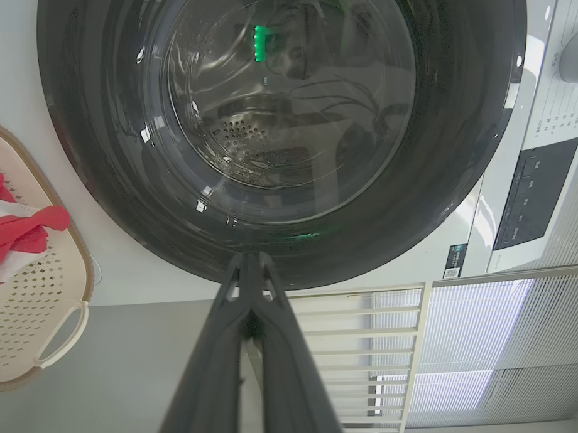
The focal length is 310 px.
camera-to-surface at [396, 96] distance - 36.2 centimetres
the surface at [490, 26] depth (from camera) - 29.0 centimetres
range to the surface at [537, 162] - 41.7 centimetres
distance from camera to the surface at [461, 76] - 32.2 centimetres
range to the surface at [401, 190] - 39.4 centimetres
